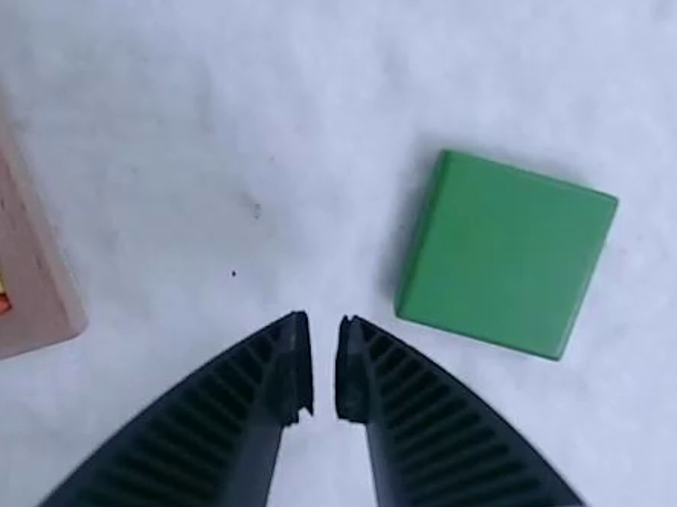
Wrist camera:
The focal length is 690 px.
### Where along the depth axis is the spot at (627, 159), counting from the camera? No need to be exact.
14 centimetres

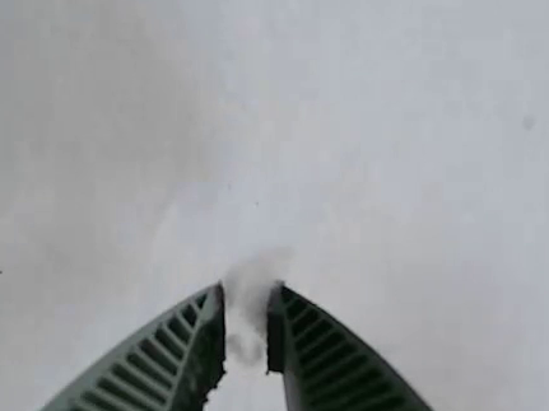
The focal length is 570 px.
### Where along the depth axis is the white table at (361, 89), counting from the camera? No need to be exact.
17 centimetres

